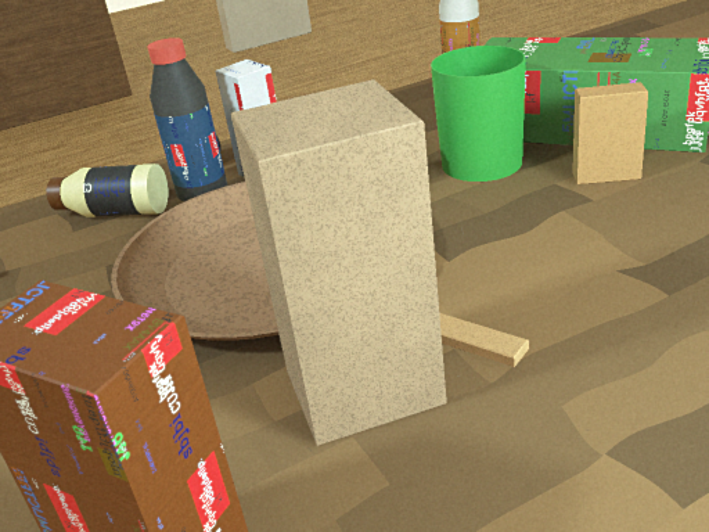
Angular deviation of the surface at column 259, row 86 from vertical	0 deg
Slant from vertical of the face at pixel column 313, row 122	90 deg
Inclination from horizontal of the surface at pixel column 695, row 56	0 deg
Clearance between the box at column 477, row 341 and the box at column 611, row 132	215 millimetres
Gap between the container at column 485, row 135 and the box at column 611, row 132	44 millimetres
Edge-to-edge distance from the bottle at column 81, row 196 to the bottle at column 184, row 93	5 millimetres
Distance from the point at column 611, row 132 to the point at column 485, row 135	100 millimetres
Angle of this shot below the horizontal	32 deg
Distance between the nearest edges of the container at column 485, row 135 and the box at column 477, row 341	202 millimetres
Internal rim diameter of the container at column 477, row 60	76 millimetres
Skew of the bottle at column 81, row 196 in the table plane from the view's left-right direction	8 deg
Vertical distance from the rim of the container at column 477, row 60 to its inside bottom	90 millimetres
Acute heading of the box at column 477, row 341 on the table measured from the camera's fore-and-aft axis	50 deg
